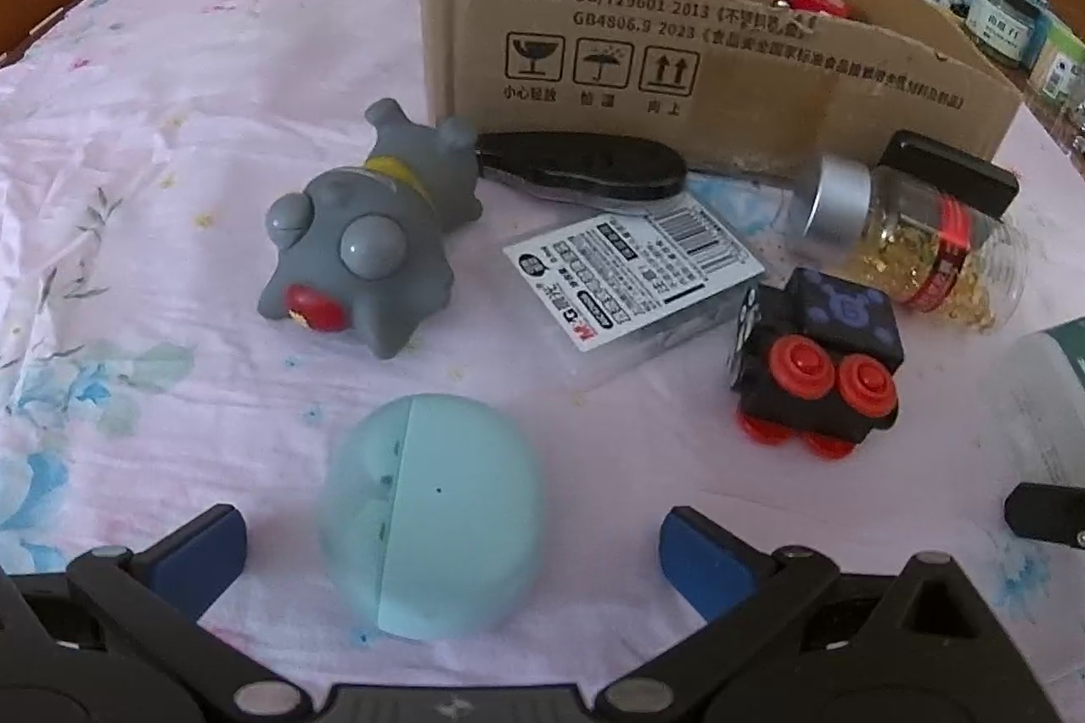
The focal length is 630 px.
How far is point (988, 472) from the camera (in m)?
0.153
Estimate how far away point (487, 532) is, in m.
0.124
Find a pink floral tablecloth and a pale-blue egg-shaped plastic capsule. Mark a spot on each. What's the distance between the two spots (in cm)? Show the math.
Pink floral tablecloth: pixel (80, 199), depth ≈ 21.9 cm
Pale-blue egg-shaped plastic capsule: pixel (432, 514), depth ≈ 12.3 cm
Offset across the image ≈ 17.6 cm
Depth offset = 21.9 - 12.3 = 9.6 cm
Straight-line distance = √(offset across the image² + depth offset²) = √(17.6² + 9.6²) = 20.0 cm
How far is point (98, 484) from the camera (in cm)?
15.4
